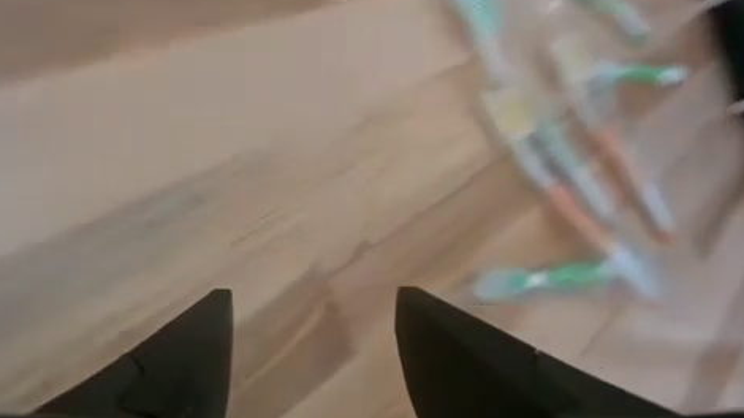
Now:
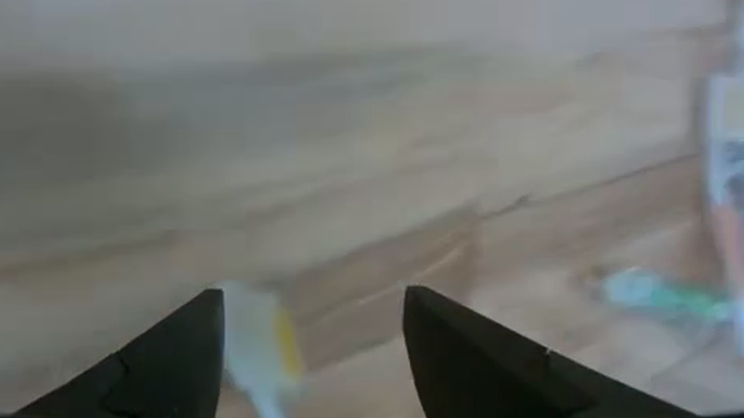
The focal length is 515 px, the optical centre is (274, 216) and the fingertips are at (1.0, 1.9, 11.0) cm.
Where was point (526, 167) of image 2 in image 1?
[353, 219]
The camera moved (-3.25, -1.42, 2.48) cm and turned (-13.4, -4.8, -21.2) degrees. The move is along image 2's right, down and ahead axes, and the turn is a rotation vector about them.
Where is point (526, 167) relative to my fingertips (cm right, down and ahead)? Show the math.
Same point in image 1: (353, 219)
Lens distortion: small
With the camera's turn undone = (353, 219) rotated by (13.4, 4.8, 21.2) degrees = (415, 136)
Shift in x = 415 - 526 = -111 px
Pixels from centre = 415 - 274 = 141 px
Depth = (focal length × move right - pixels from centre × move ahead) / shift = (515 × (-3.25) - 141 × 2.48) / (-111) = (-1673.75 - 349.68) / (-111) = -2023.43 / (-111) = 18.2 cm
Right of the camera = (x - centre x) × depth / focal length = (526 - 274) × 18.2 / 515 = 8.9 cm
Down from the camera = (y - centre y) × depth / focal length = (167 - 216) × 18.2 / 515 = -1.7 cm
From the fingertips = (right, down, depth) - fingertips = (8.9, -1.7, 18.2) - (1.0, 1.9, 11.0) = (7.9, -3.6, 7.2) cm
Between the fingers? no
